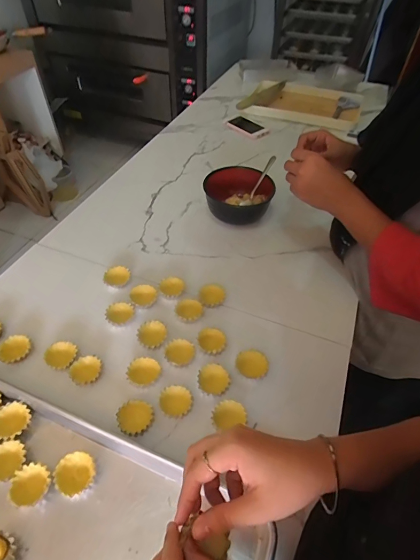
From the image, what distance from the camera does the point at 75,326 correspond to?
0.54m

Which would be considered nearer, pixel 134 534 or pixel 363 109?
pixel 134 534

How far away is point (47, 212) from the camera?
6.520ft

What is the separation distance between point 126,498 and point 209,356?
7.95 inches

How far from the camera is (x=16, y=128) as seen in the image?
6.759 feet

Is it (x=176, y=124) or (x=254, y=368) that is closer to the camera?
(x=254, y=368)

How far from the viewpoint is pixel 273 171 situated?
2.256 ft

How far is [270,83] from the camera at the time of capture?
1260 mm

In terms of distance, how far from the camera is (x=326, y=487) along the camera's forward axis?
263 mm

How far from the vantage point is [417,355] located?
22.48 inches

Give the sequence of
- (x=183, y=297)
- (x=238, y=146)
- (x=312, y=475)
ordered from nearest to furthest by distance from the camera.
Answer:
(x=312, y=475), (x=183, y=297), (x=238, y=146)

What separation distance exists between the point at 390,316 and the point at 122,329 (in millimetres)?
432

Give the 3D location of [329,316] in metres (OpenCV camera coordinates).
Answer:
(0.194, 0.059, 0.550)

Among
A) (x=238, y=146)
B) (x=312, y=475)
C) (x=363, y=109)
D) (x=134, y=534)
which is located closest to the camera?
(x=312, y=475)

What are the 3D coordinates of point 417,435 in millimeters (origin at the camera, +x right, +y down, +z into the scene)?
(185, 138, 302)

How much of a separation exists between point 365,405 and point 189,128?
2.885ft

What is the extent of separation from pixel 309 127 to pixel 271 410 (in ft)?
2.89

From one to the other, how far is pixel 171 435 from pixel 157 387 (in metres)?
0.07

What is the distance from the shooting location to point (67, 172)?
82.35 inches

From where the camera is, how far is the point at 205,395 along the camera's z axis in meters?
0.46

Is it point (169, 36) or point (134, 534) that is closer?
point (134, 534)

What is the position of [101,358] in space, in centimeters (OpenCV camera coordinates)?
(-16.1, 11.8, 50.5)

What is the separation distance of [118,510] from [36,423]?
153 millimetres
